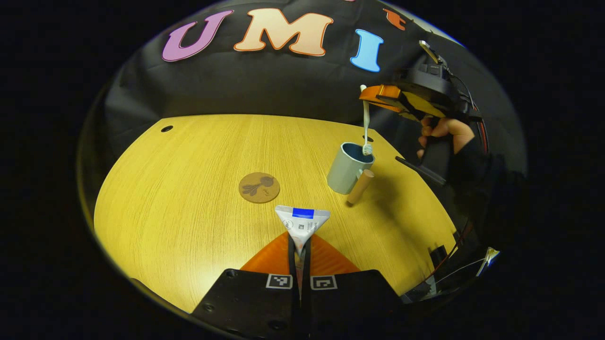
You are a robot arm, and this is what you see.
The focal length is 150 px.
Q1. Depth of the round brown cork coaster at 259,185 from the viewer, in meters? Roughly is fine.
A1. 0.28 meters.

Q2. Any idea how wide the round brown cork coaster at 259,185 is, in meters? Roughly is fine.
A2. 0.08 meters.

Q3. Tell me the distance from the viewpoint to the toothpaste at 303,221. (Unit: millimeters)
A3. 129 millimeters.

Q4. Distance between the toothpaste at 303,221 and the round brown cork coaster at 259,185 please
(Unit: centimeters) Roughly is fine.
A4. 17 centimeters.

